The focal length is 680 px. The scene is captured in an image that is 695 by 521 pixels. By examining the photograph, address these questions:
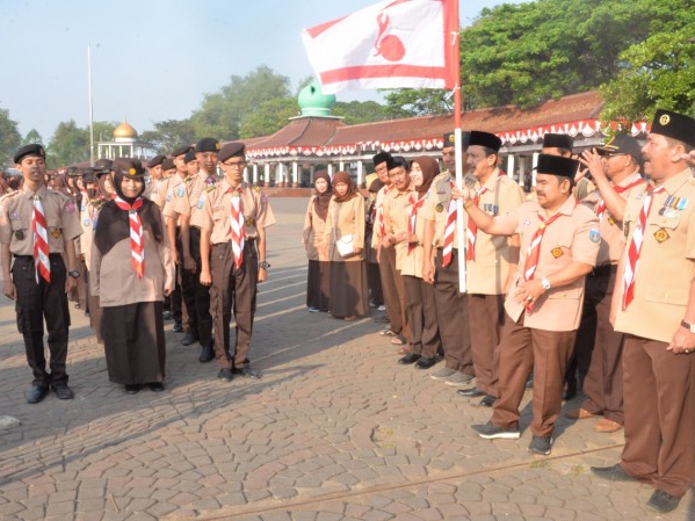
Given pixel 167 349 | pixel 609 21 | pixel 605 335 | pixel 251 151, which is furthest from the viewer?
pixel 251 151

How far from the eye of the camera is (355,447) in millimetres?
4472

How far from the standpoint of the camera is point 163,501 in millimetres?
3670

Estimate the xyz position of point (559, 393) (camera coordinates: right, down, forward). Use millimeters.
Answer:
(1349, 848, 4366)

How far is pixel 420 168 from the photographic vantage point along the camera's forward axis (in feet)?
21.4

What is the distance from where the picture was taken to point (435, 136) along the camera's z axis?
97.8 ft

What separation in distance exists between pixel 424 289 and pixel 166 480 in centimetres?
333

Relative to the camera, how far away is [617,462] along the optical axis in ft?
14.2

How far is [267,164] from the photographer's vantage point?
46.9 metres

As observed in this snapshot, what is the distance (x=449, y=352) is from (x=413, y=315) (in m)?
0.67

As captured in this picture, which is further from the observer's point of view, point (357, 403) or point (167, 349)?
point (167, 349)

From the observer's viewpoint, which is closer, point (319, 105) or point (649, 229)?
point (649, 229)

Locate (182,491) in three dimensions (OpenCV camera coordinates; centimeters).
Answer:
(-92, 128, 379)

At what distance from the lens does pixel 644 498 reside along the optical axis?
379cm

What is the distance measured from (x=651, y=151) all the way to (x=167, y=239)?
3805 millimetres

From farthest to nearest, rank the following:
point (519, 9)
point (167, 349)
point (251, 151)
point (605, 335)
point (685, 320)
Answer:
1. point (251, 151)
2. point (519, 9)
3. point (167, 349)
4. point (605, 335)
5. point (685, 320)

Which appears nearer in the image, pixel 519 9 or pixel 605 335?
pixel 605 335

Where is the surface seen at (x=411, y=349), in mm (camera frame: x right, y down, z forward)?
(622, 871, 6682)

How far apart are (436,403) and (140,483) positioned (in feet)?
7.95

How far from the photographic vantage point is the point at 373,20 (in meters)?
4.68

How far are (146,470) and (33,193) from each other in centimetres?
257

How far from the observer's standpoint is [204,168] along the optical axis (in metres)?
6.83

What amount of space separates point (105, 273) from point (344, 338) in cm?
302
